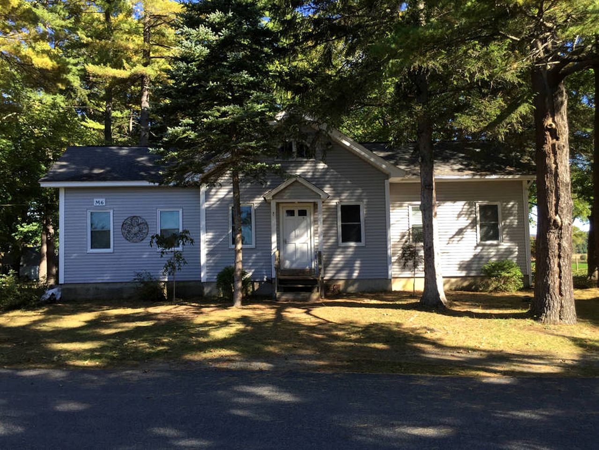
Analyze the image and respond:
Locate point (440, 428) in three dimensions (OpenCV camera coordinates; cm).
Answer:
(132, 190, 421)

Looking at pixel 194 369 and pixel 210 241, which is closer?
pixel 194 369

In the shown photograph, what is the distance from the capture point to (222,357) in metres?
7.32

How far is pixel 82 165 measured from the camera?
48.7 feet

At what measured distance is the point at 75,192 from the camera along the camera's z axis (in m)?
14.2

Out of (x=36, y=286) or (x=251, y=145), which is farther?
(x=36, y=286)

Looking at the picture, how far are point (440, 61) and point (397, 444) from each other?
7528 millimetres

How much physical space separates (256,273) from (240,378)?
319 inches

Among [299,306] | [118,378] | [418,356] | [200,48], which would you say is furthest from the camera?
[299,306]

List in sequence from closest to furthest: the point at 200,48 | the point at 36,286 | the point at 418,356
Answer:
the point at 418,356, the point at 200,48, the point at 36,286

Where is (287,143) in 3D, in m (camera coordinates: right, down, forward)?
(-0.34, -2.37, 13.05)

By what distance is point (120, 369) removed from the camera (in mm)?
6684

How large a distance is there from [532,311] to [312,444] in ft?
24.2

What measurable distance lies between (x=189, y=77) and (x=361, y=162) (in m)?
6.30

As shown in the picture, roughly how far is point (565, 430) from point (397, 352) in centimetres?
353

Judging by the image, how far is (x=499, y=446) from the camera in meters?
3.79

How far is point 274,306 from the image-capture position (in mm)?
12109

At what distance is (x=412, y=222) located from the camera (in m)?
14.9

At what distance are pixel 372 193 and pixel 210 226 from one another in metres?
5.26

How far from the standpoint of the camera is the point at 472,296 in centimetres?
1312

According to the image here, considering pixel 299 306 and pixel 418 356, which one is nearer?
pixel 418 356

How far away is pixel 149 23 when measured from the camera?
21.2m

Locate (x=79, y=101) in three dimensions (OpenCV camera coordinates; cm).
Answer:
(-1139, -641, 2334)
